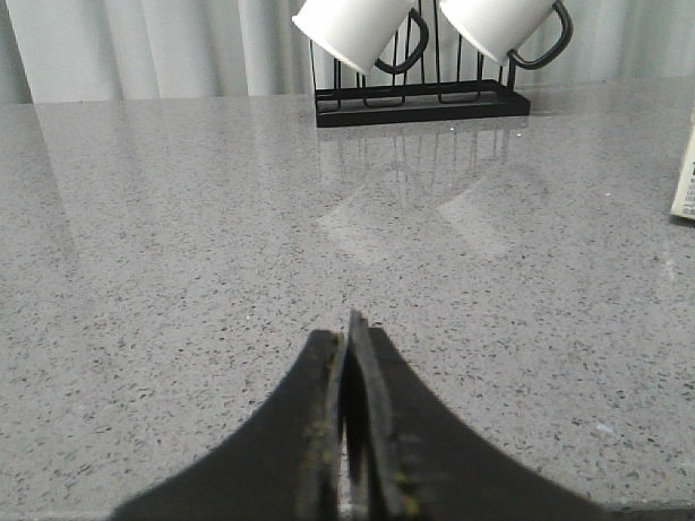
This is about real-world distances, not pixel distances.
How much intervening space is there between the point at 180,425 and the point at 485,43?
458 mm

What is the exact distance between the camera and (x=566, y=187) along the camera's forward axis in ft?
1.312

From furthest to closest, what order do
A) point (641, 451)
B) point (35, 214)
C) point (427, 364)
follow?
1. point (35, 214)
2. point (427, 364)
3. point (641, 451)

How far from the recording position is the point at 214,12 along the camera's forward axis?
710 millimetres

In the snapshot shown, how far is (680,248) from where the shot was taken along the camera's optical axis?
31.2 centimetres

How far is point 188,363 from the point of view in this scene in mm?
240

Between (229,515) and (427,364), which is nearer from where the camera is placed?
(229,515)

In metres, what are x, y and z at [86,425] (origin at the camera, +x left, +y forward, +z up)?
(0.097, 0.211, -0.061)

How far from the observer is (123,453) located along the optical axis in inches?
7.80

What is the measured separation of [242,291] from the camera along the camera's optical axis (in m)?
0.291

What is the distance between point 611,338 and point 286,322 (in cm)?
14.4

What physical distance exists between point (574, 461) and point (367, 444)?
129mm

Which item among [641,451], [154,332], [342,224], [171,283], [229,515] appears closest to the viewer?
[229,515]

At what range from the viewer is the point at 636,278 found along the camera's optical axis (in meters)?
0.285

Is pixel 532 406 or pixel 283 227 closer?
pixel 532 406

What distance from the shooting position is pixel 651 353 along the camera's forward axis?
0.234 m

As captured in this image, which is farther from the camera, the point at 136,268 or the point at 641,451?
the point at 136,268

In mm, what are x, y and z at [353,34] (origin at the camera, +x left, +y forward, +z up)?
(-6, 505, 209)

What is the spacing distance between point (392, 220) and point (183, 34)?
1.628 feet

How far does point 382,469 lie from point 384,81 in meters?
0.676

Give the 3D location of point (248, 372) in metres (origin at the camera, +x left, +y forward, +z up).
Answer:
(0.041, 0.233, -0.046)

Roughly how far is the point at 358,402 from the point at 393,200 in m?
0.301

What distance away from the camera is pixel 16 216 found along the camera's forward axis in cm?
39.6
